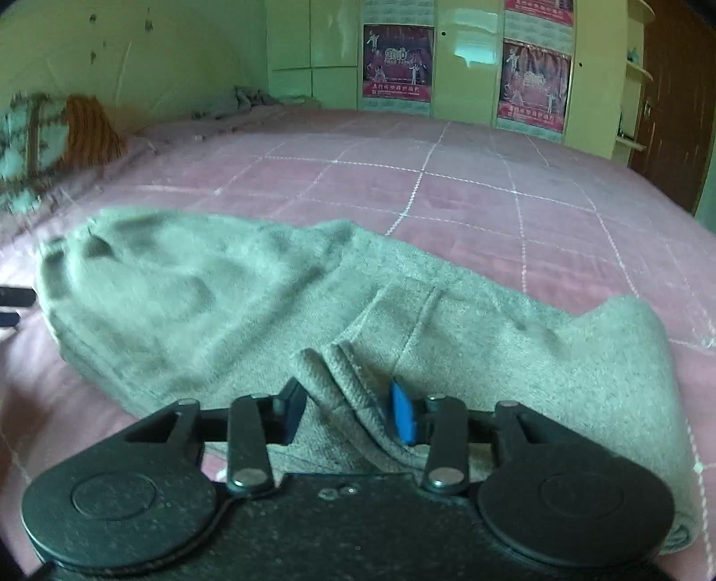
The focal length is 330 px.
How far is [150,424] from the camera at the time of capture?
0.235 feet

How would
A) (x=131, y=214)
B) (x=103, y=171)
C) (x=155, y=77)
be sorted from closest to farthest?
(x=131, y=214) < (x=103, y=171) < (x=155, y=77)

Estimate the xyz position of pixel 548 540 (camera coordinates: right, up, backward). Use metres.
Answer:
(0.031, -0.037, -0.034)

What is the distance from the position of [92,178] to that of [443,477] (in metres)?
0.999

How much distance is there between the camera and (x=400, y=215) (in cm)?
43.1

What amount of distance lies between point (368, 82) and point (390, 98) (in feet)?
0.566

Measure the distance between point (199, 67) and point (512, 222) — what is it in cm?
164.0

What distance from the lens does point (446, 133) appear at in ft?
2.918

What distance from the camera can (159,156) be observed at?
2.579ft

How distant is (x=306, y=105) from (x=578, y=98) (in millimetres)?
1710

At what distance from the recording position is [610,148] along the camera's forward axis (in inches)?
55.82

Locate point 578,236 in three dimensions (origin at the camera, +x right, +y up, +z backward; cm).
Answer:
(34.0, 9.4, -39.4)

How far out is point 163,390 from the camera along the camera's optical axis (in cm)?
16.1

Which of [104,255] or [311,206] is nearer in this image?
[104,255]

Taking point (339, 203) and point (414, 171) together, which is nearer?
point (339, 203)

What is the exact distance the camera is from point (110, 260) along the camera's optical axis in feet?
0.971

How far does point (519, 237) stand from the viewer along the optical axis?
38.5 cm
